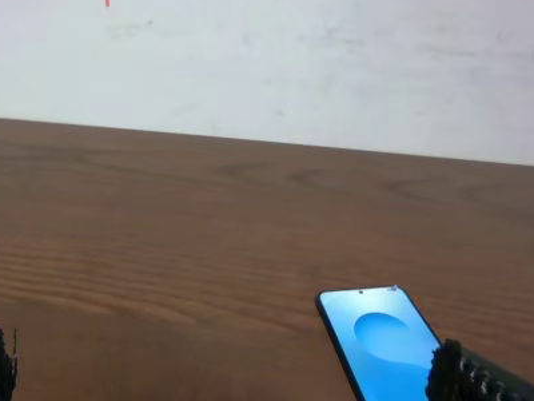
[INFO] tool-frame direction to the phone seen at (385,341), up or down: Down.
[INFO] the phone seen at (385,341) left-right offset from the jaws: Right: 4.6 inches.
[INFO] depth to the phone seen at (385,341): 12.1 inches.
